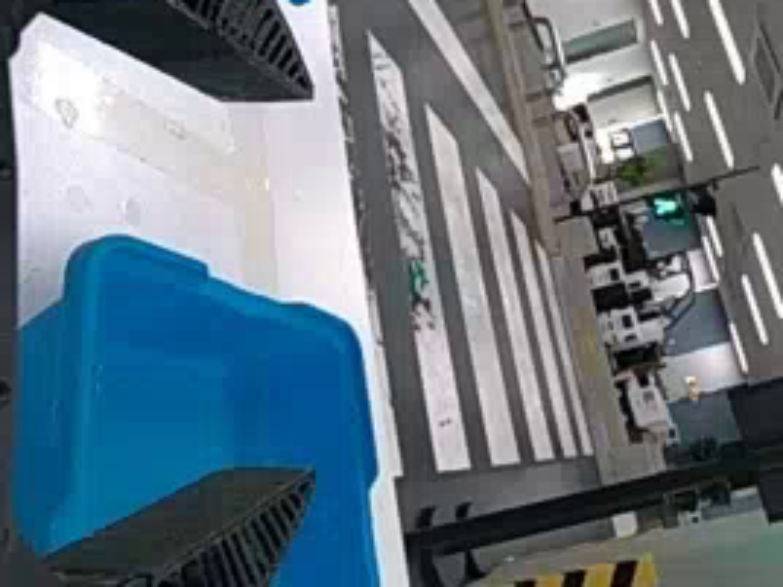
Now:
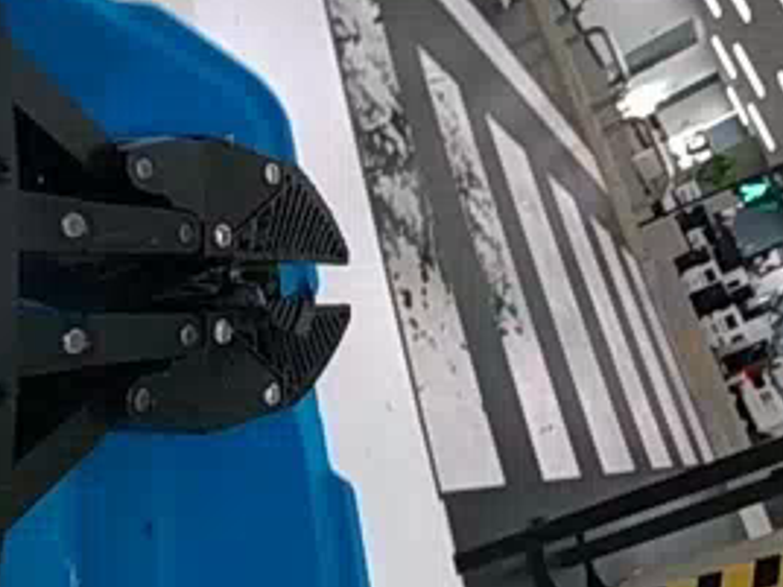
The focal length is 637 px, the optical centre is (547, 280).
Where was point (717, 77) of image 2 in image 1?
[650, 79]
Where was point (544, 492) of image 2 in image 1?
[437, 482]
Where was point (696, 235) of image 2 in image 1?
[607, 234]
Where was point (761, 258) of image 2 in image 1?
[663, 263]
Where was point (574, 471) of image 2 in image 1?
[465, 463]
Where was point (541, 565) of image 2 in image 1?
[429, 556]
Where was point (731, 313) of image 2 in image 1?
[628, 314]
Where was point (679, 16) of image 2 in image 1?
[623, 13]
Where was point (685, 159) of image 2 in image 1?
[607, 153]
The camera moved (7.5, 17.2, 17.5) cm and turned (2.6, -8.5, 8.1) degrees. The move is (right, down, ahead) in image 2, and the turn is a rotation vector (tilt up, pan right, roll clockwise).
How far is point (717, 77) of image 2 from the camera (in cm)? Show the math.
Same point in image 1: (650, 79)
Lens distortion: small
With the camera's turn undone = (650, 79) rotated by (-2.6, 8.5, -8.1) degrees = (719, 85)
Disparity in y = 85 - 77 = 8 px, too small to triangulate
Estimated depth ≈ 788.2 cm
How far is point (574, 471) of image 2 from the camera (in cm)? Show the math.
Same point in image 1: (465, 463)
Lens distortion: small
With the camera's turn undone = (465, 463) rotated by (-2.6, 8.5, -8.1) degrees = (588, 497)
Disparity in y = 497 - 471 = 26 px
Pixels from centre = 497 - 280 = 217 px
Depth = (focal length * move down - pixels from centre * move ahead) / disparity = (637 * 17.2 - 217 * 17.5) / 26 = (10956.4 - 3797.5) / 26 = 7158.9 / 26 = 275.3 cm
